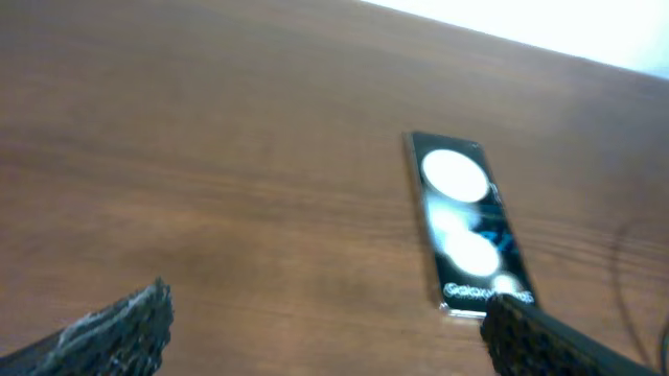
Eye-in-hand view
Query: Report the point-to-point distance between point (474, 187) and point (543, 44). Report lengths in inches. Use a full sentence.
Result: The straight-line distance between point (474, 187) and point (543, 44) is 16.7in.
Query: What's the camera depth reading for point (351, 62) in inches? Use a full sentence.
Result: The scene depth at point (351, 62) is 15.2in.
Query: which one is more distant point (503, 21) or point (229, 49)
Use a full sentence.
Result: Given point (503, 21) and point (229, 49), the farther one from the lens is point (503, 21).
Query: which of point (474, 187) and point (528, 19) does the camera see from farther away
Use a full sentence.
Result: From the camera's viewpoint, the farther of point (474, 187) and point (528, 19) is point (528, 19).
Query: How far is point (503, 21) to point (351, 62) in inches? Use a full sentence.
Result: The actual distance between point (503, 21) and point (351, 62) is close to 12.1in.
